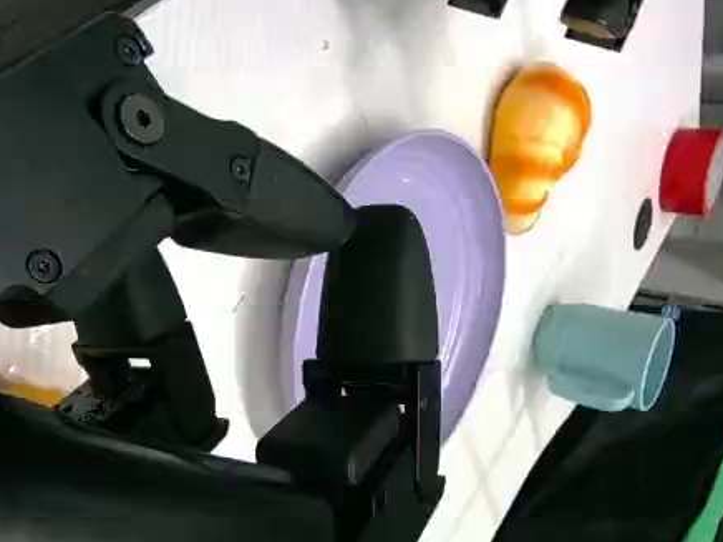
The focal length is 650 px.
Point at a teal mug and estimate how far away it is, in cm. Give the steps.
Position in the image: (602, 358)
Endpoints: (534, 347), (667, 369)
Size in pixels = √((667 − 534)² + (369 − 347)²) = 135 px
True size ≈ 10.9 cm
Distance from the camera = focal length × true size ÷ size in pixels = 650 × 10.9 ÷ 135 = 52.5 cm
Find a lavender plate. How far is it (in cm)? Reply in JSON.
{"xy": [430, 171], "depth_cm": 35.0}
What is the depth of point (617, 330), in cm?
51.1
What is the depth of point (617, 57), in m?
0.538
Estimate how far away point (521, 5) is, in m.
0.400
